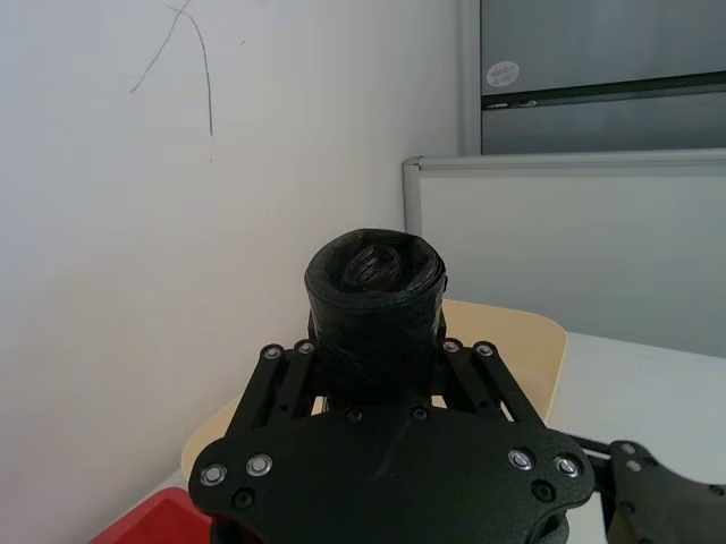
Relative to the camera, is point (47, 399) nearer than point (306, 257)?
yes

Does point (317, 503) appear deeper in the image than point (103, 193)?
no

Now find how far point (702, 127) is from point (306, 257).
~70.0 cm

